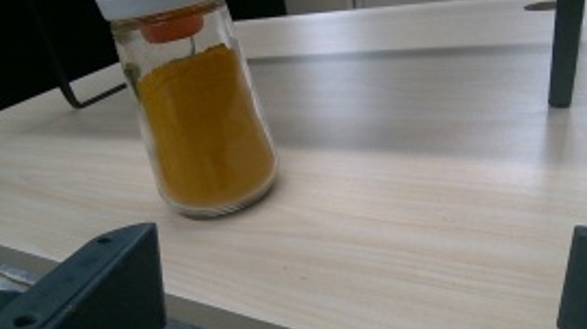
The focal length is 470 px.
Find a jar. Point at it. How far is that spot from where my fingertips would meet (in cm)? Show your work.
Where the fingertips would meet: pixel (354, 248), depth: about 11.2 cm
Jar: pixel (161, 1), depth: about 22.2 cm
Ahead = object depth - fingertip depth = 22.2 - 11.2 = 11.0 cm
Right of the fingertips: about -8.3 cm
Down from the fingertips: about -10.9 cm
Total distance = sqrt(ahead^2 + right^2 + down^2) = sqrt(11.0^2 + (-8.3)^2 + (-10.9)^2) = 17.6 cm
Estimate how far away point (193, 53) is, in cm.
23.9
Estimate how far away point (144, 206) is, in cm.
31.7
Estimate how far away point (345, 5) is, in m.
1.915
